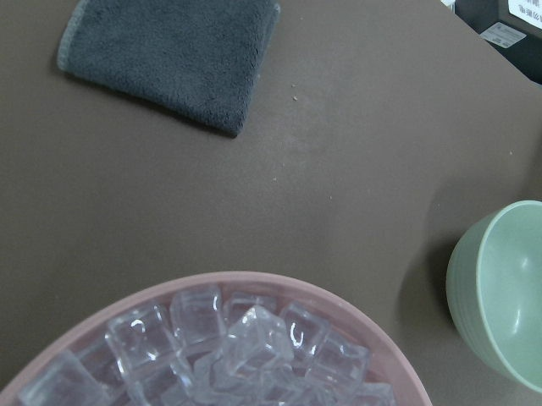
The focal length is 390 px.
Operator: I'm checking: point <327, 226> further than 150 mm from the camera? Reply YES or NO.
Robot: YES
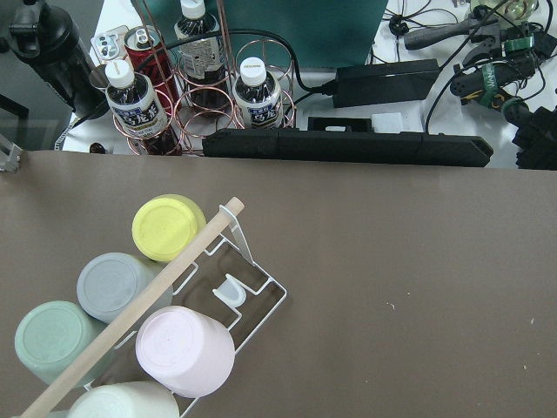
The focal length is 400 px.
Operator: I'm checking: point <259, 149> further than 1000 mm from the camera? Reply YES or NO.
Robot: NO
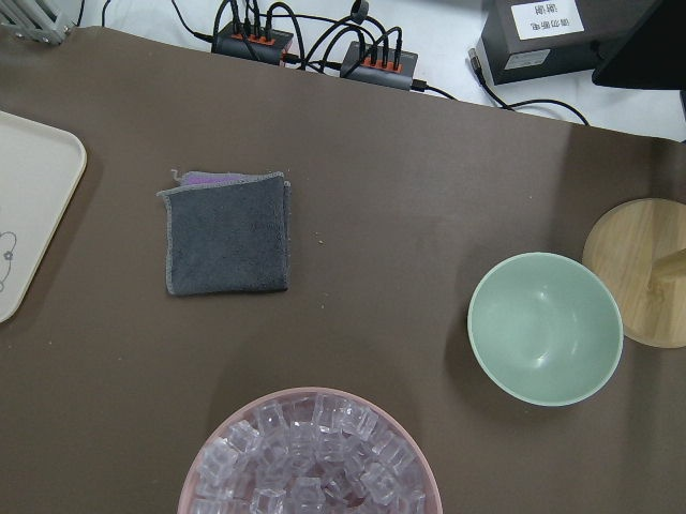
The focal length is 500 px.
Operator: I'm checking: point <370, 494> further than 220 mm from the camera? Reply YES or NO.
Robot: YES
